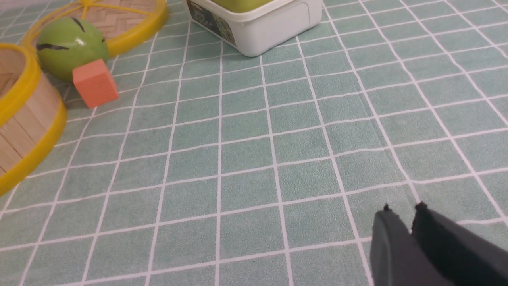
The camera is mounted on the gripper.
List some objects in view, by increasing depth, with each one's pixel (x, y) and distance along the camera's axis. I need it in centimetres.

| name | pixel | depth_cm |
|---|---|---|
| yellow rimmed wooden basket | [33, 113] | 35.1 |
| orange block | [94, 82] | 39.6 |
| green mango | [65, 44] | 40.5 |
| white plastic container | [254, 32] | 40.6 |

